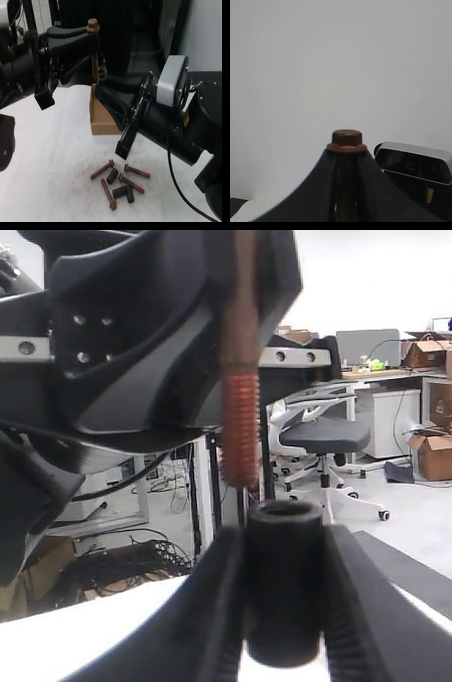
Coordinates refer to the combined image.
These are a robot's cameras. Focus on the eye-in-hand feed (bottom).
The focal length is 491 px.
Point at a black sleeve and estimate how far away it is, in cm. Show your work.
Location: (283, 595)
Edge pixels: (285, 500), (285, 667)
Span in the image = 667 - 500 = 167 px
Physical span ~ 3.4 cm
Depth = focal length * physical span / span in the image = 491 * 3.4 / 167 = 10.0 cm
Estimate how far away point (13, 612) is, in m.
1.782
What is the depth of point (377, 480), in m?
3.494
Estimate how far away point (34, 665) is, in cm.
52.4
